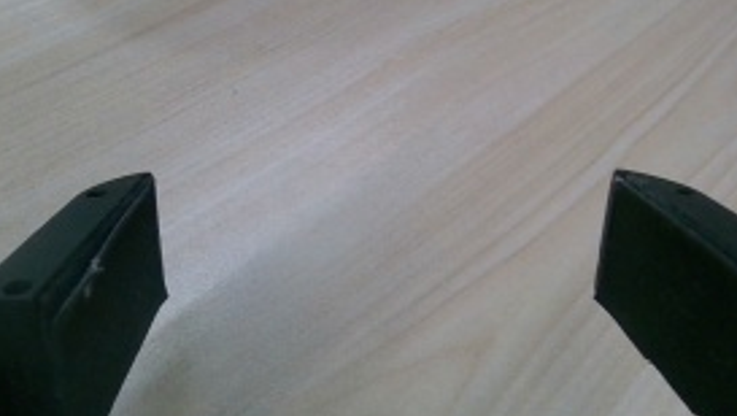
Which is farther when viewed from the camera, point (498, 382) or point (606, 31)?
point (606, 31)

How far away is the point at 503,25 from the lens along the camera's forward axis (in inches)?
7.54

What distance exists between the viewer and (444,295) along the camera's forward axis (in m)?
0.15

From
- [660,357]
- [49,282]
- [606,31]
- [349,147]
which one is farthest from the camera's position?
[606,31]

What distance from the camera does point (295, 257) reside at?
141mm

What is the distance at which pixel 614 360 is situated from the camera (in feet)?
0.50

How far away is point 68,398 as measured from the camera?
0.07 metres

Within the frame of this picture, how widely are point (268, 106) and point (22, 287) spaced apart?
10.1 cm

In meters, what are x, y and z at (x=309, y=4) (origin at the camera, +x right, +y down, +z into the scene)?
(-0.018, -0.062, 0.174)

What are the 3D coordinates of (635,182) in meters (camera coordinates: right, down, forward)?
(0.040, -0.004, 0.092)

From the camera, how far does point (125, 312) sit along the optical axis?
82mm

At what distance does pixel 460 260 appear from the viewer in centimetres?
15.2

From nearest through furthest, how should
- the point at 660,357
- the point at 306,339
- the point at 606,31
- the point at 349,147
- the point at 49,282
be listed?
1. the point at 49,282
2. the point at 660,357
3. the point at 306,339
4. the point at 349,147
5. the point at 606,31

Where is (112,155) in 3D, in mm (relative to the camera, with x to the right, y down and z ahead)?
(-63, -13, 140)

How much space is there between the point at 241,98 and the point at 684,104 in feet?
0.47

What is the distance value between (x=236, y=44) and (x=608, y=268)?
114 mm

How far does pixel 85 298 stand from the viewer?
6.9 centimetres

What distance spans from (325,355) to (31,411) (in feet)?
0.25

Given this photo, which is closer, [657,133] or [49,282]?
[49,282]

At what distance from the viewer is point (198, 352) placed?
5.01 inches

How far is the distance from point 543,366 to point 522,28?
4.24 inches

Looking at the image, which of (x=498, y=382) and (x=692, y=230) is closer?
(x=692, y=230)

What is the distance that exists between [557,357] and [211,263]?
0.09 metres
